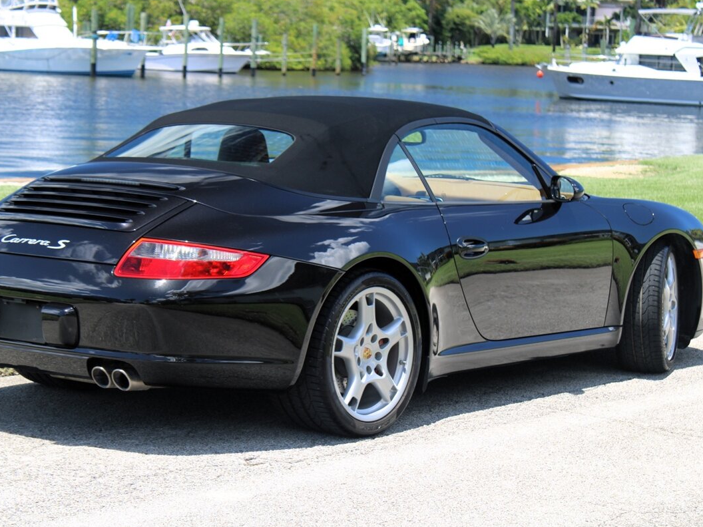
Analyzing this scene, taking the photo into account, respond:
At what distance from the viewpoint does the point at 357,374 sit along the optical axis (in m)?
5.26

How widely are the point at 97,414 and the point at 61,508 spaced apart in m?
1.38

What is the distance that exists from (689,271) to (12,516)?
4.41 meters

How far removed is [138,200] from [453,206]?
1.57 m

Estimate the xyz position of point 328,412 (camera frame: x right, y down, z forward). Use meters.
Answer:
(-0.09, 0.60, 5.14)

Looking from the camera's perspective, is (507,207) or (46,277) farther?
(507,207)

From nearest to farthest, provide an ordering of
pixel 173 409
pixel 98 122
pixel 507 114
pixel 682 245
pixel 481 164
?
1. pixel 173 409
2. pixel 682 245
3. pixel 481 164
4. pixel 98 122
5. pixel 507 114

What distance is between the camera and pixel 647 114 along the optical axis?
208 ft

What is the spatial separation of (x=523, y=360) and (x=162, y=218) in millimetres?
2149

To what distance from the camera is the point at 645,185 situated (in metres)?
19.4

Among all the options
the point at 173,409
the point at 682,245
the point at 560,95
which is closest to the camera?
the point at 173,409

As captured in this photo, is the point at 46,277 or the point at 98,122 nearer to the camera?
the point at 46,277

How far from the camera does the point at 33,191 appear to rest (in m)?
5.29

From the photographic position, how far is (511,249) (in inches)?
235

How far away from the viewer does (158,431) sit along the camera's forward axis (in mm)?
5323

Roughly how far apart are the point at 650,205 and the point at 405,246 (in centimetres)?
217

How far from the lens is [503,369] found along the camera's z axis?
7.09 meters

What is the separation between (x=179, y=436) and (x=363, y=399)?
80 cm

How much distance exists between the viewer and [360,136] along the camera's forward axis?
5682mm

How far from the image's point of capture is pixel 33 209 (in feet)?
16.9

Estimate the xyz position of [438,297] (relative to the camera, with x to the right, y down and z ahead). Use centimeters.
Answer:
(38, 15, 557)

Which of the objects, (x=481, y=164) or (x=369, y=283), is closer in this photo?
(x=369, y=283)

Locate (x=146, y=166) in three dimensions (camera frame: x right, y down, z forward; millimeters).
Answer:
(-877, -415, 5447)
